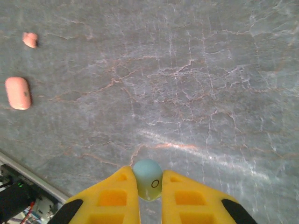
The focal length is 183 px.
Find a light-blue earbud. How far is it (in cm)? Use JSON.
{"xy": [147, 179], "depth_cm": 8.1}
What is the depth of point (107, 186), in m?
0.07
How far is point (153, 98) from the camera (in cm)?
22.1
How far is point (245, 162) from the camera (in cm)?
18.9
